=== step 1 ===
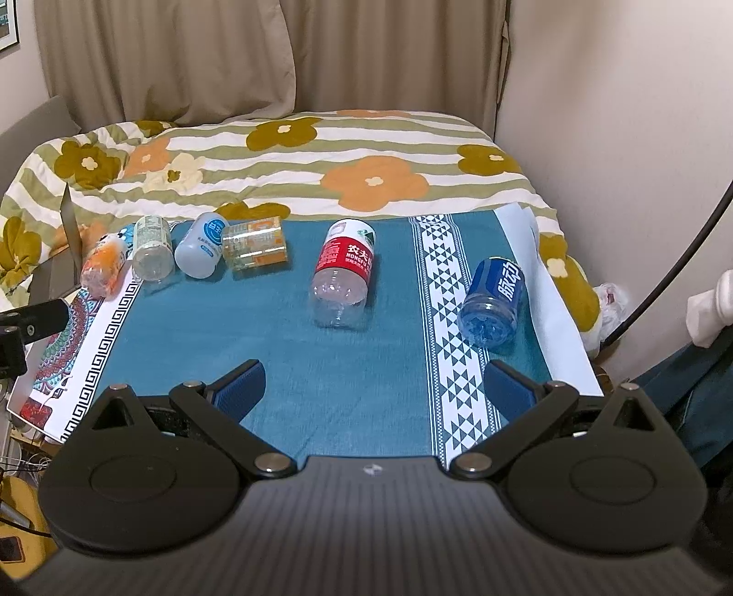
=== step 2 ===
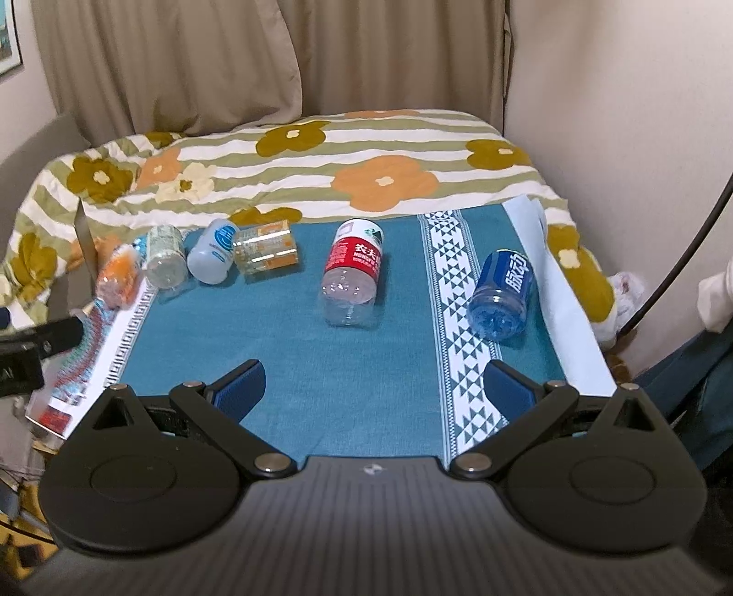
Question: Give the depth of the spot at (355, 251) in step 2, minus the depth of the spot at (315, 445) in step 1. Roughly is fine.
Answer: 9 cm

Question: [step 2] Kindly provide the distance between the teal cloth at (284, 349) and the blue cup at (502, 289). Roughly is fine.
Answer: 24 cm

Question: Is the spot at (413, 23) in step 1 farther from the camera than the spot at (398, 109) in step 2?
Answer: no

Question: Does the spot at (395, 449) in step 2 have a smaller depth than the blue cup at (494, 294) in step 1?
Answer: yes

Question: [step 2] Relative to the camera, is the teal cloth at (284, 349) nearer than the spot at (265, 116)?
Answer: yes

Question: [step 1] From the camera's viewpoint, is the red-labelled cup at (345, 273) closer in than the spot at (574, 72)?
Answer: yes

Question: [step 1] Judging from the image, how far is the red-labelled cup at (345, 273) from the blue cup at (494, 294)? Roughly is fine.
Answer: 15 cm

